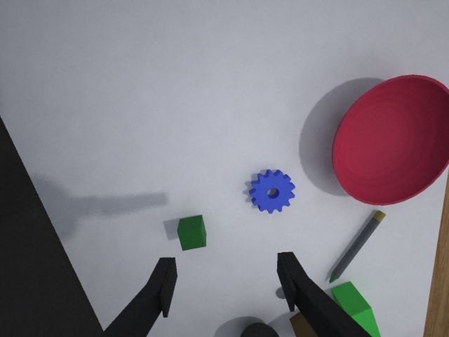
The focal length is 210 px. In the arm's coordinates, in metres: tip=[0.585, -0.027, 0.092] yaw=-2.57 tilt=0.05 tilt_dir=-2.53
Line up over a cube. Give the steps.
Cube: pixel (191, 232)
Where the gripper would land: (218, 189)
Offset right in the image: about -0.034 m
Offset up in the image: about -0.041 m
Image right, in the arm's axes = (cos(yaw), sin(yaw)) = (cos(-2.57), sin(-2.57)) = (-0.841, -0.541)
Image up, in the arm's axes = (-sin(yaw), cos(yaw)) = (0.541, -0.841)
Move = offset right * image right + offset up * image up = -0.034 * (-0.841, -0.541) + (-0.041) * (0.541, -0.841) = (0.006, 0.053) m
Goal = tip + move = (0.585, -0.027) + (0.006, 0.053) = (0.591, 0.026) m
Length of the move = sqrt(0.006^2 + 0.053^2) = 0.053 m
Lined up already (within 0.02 m)? 0.053 >= 0.02, so no
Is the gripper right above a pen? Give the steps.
Pen: pixel (357, 245)
Where the gripper would land: (218, 189)
Offset right in the image: about 0.188 m
Offset up in the image: about -0.092 m
Image right, in the arm's axes = (cos(yaw), sin(yaw)) = (cos(-2.57), sin(-2.57)) = (-0.841, -0.541)
Image up, in the arm's axes = (-sin(yaw), cos(yaw)) = (0.541, -0.841)
Move = offset right * image right + offset up * image up = 0.188 * (-0.841, -0.541) + (-0.092) * (0.541, -0.841) = (-0.208, -0.024) m
Goal = tip + move = (0.585, -0.027) + (-0.208, -0.024) = (0.377, -0.051) m
Length of the move = sqrt((-0.208)^2 + (-0.024)^2) = 0.209 m
Lined up (within 0.02 m)? 0.209 >= 0.02, so no
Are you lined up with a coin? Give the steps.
Coin: pixel (280, 293)
Where the gripper would land: (218, 189)
Offset right in the image: about 0.086 m
Offset up in the image: about -0.174 m
Image right, in the arm's axes = (cos(yaw), sin(yaw)) = (cos(-2.57), sin(-2.57)) = (-0.841, -0.541)
Image up, in the arm's axes = (-sin(yaw), cos(yaw)) = (0.541, -0.841)
Move = offset right * image right + offset up * image up = 0.086 * (-0.841, -0.541) + (-0.174) * (0.541, -0.841) = (-0.166, 0.100) m
Goal = tip + move = (0.585, -0.027) + (-0.166, 0.100) = (0.419, 0.073) m
Length of the move = sqrt((-0.166)^2 + 0.100^2) = 0.194 m
Lined up (within 0.02 m)? 0.194 >= 0.02, so no
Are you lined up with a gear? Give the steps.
Gear: pixel (275, 198)
Where the gripper would land: (218, 189)
Offset right in the image: about 0.069 m
Offset up in the image: about -0.012 m
Image right, in the arm's axes = (cos(yaw), sin(yaw)) = (cos(-2.57), sin(-2.57)) = (-0.841, -0.541)
Image up, in the arm's axes = (-sin(yaw), cos(yaw)) = (0.541, -0.841)
Move = offset right * image right + offset up * image up = 0.069 * (-0.841, -0.541) + (-0.012) * (0.541, -0.841) = (-0.065, -0.027) m
Goal = tip + move = (0.585, -0.027) + (-0.065, -0.027) = (0.520, -0.054) m
Length of the move = sqrt((-0.065)^2 + (-0.027)^2) = 0.070 m
Lined up (within 0.02 m)? 0.070 >= 0.02, so no
